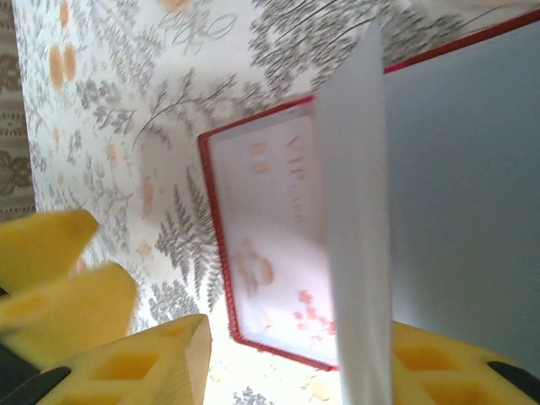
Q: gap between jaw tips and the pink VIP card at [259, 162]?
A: The fingertips are 6.6 centimetres from the pink VIP card at [259, 162].
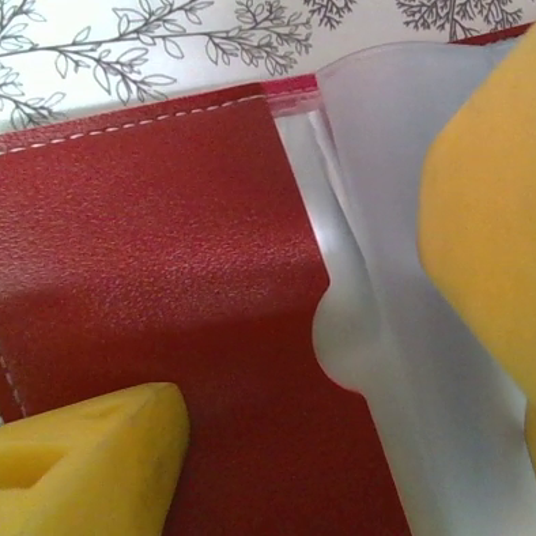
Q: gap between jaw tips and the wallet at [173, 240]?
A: The fingertips are 4.5 centimetres from the wallet at [173, 240].
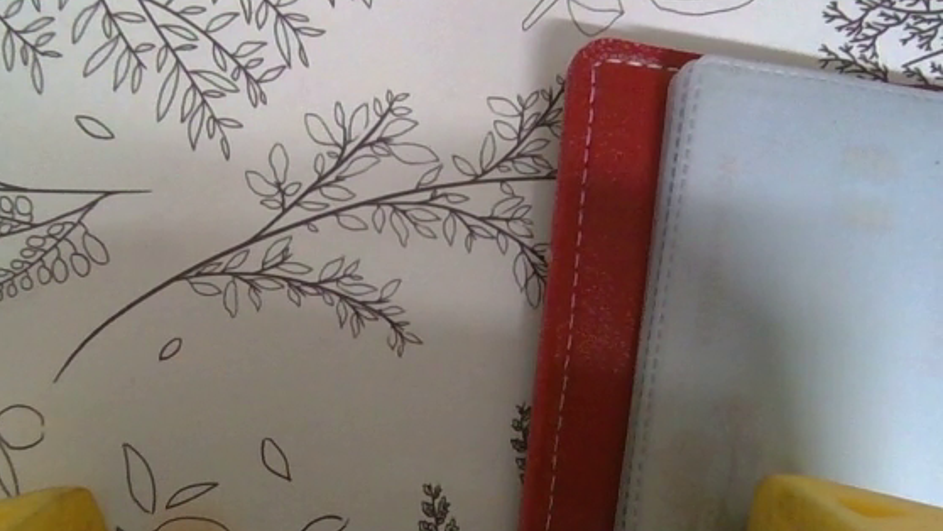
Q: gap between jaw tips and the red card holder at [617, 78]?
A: The fingertips are 6.8 centimetres from the red card holder at [617, 78].
